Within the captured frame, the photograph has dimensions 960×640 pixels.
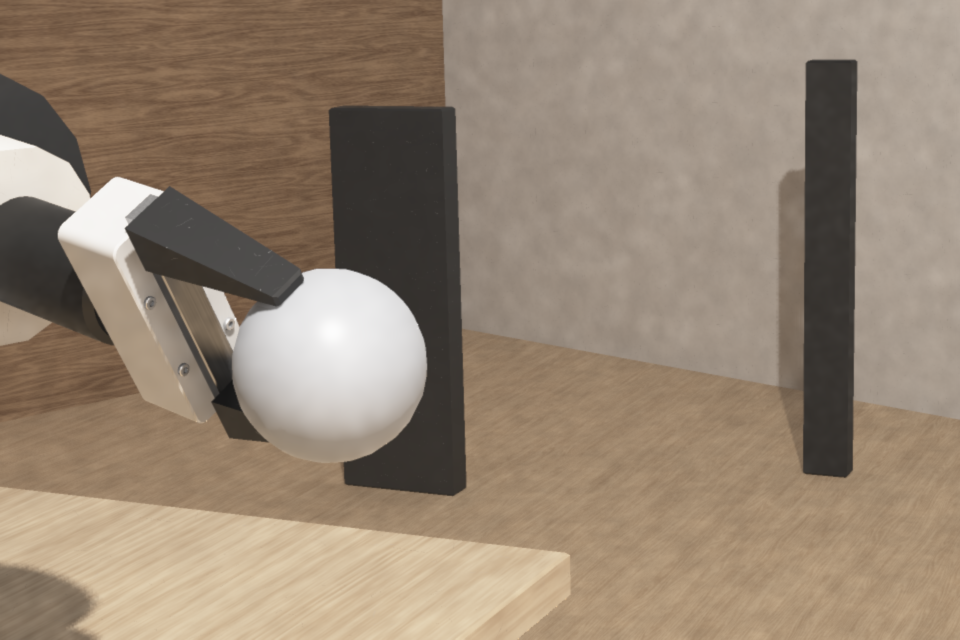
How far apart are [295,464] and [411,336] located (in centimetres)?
310.7

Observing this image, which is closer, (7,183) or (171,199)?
(171,199)

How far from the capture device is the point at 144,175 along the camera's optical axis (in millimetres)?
4294

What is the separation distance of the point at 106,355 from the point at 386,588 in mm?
3248

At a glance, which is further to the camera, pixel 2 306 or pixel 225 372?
pixel 2 306

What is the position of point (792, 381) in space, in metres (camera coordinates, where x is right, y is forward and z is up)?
(0.698, 4.218, -0.137)

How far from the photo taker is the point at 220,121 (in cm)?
442.1

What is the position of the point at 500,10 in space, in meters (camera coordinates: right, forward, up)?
(0.051, 4.707, 0.771)

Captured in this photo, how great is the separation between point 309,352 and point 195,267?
0.176ft

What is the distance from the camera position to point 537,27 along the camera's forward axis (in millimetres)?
4623

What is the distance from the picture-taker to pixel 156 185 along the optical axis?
4.320m

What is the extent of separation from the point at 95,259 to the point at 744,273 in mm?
3681

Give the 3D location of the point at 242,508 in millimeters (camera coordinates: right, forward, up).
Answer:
(-431, 3427, -342)

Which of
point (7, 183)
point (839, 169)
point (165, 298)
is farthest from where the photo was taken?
point (839, 169)

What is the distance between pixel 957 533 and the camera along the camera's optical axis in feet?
10.403

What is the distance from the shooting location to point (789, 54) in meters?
4.087

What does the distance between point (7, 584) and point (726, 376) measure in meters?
3.310

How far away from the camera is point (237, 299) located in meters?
4.519

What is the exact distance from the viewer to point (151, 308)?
672mm

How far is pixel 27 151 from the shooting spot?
2.432ft

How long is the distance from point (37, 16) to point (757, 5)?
5.117 ft

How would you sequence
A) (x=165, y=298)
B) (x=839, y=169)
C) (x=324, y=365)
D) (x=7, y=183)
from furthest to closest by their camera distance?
(x=839, y=169), (x=7, y=183), (x=165, y=298), (x=324, y=365)

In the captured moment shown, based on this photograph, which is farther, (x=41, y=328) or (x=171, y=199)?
(x=41, y=328)
